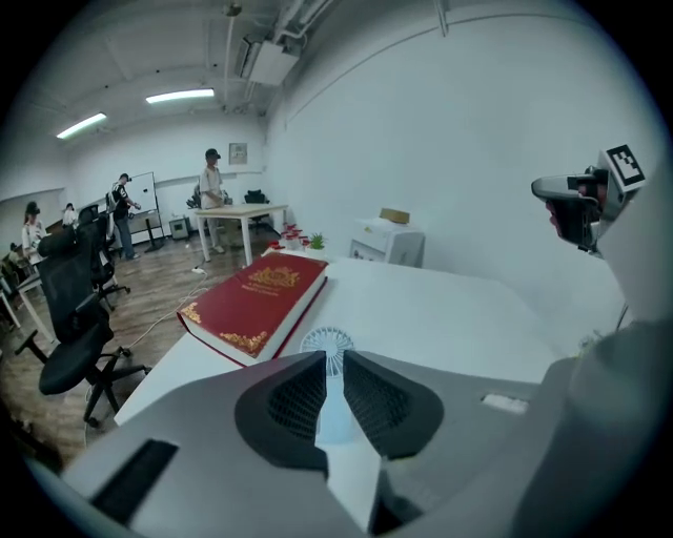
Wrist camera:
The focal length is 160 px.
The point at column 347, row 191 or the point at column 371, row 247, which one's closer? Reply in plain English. Between the point at column 371, row 247 and the point at column 347, row 191, the one closer to the camera is the point at column 371, row 247.
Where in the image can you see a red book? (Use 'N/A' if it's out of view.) column 258, row 299
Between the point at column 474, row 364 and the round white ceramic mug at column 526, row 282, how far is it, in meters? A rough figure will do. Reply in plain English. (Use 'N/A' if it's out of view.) N/A
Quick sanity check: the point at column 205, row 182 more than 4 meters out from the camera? No
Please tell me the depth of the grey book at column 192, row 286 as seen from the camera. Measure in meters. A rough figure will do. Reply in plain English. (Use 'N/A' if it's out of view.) N/A
